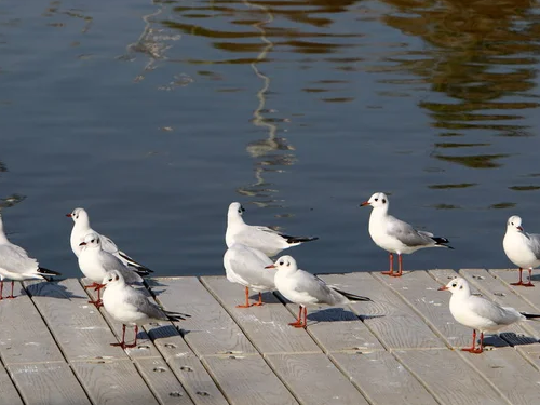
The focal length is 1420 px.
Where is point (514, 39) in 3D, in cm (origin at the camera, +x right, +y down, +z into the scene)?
(450, -300, 2618)

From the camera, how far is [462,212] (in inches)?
652

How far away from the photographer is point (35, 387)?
355 inches

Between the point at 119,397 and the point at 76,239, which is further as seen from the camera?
the point at 76,239

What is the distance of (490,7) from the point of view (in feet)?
94.6

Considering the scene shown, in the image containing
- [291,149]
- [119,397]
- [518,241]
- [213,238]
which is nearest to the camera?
[119,397]

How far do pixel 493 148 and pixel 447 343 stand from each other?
9.43m

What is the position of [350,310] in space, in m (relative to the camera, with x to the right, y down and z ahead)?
(0.61, 0.82, 10.75)

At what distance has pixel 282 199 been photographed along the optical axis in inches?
666

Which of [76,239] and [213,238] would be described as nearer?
[76,239]

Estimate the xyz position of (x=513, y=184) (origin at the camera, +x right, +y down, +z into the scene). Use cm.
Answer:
(301, -23, 1761)

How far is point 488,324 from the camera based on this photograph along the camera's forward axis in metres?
9.76

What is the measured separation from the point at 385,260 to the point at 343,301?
4.60m

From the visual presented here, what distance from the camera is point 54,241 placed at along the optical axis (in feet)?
50.7

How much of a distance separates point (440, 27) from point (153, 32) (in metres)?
5.42

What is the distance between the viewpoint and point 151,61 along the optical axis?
2367 cm

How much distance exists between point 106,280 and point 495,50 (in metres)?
16.5

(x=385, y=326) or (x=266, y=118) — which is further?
(x=266, y=118)

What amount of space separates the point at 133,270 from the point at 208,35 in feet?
48.3

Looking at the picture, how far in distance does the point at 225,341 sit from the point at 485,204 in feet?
24.7

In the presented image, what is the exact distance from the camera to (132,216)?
16353 millimetres

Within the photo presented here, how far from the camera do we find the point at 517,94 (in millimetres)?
22135

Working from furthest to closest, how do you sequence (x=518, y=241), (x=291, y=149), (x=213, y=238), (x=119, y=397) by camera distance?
1. (x=291, y=149)
2. (x=213, y=238)
3. (x=518, y=241)
4. (x=119, y=397)
